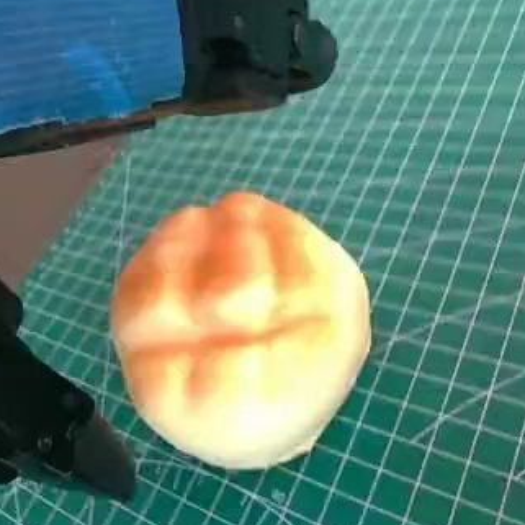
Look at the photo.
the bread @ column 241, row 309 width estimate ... 7.4 cm
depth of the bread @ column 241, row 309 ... 16.8 cm
